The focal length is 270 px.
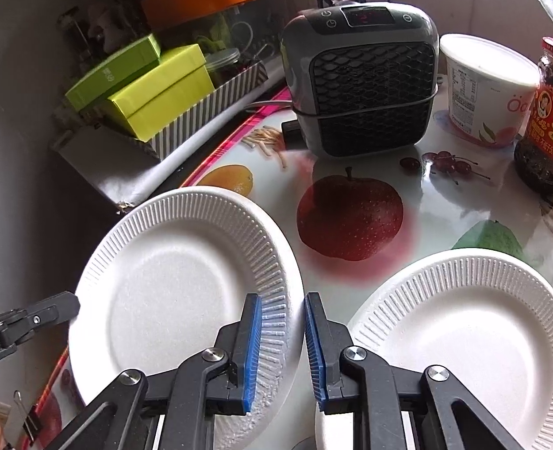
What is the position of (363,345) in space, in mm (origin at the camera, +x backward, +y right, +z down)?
(-128, 46, 63)

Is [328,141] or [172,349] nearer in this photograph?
[172,349]

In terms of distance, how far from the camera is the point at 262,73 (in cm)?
39.2

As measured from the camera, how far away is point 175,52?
32.4cm

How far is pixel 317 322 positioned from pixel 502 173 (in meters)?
0.231

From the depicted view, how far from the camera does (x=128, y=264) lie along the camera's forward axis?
0.176 metres

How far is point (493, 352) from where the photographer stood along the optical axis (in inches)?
4.34

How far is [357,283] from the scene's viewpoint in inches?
6.71

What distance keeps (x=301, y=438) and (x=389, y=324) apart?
0.084 m

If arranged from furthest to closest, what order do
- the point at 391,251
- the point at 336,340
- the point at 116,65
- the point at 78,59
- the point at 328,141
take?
1. the point at 78,59
2. the point at 116,65
3. the point at 328,141
4. the point at 391,251
5. the point at 336,340

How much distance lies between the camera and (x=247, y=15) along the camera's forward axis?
377 mm

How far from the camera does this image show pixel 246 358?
0.077 metres

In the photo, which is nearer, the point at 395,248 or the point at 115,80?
the point at 395,248

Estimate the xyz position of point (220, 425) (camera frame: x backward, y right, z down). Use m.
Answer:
(-0.098, -0.026, 0.091)

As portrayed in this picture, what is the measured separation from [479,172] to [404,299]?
0.508 feet

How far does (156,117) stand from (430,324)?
396mm

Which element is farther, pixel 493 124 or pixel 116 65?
pixel 116 65

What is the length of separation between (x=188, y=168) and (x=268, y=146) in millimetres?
155

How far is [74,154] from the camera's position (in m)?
0.532

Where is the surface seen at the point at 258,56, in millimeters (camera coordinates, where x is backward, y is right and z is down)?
(-445, -35, -318)

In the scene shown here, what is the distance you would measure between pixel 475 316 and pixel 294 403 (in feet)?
0.396

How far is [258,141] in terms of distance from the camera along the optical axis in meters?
0.284

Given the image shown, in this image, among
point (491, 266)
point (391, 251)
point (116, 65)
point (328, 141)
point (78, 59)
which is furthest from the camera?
point (78, 59)
